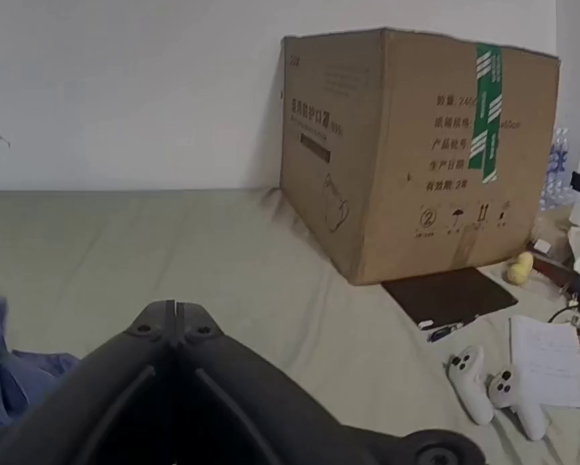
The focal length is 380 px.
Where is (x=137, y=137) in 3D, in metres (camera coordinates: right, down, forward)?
(-0.467, -0.290, 1.089)

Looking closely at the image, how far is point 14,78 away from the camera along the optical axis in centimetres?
88.3

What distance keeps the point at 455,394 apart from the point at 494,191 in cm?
46.8

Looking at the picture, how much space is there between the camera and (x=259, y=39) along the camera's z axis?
1070 mm

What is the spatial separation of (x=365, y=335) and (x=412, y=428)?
0.659 ft

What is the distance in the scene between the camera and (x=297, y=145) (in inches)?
43.43

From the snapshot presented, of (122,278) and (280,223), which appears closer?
(122,278)

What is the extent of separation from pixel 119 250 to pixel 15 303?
0.277m

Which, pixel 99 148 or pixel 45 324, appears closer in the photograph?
pixel 45 324

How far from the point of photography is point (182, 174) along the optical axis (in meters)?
1.184

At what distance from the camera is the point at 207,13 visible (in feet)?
3.240

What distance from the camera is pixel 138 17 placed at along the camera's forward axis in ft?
3.054

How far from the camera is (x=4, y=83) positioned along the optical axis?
2.882 feet

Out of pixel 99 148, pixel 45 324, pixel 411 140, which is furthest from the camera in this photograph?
pixel 99 148

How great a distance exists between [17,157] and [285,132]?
0.891 metres

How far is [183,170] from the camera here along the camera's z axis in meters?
1.180

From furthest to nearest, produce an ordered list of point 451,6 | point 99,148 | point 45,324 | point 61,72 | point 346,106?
point 451,6 → point 99,148 → point 61,72 → point 346,106 → point 45,324

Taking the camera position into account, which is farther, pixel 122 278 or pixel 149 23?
pixel 149 23

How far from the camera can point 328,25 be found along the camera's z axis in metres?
1.107

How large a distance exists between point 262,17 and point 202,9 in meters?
0.190

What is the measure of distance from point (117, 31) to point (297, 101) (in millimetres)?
578

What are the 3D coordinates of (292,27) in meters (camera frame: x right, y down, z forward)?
(0.035, -0.620, 1.081)

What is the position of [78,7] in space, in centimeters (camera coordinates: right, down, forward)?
(-59.6, -65.4, 85.6)
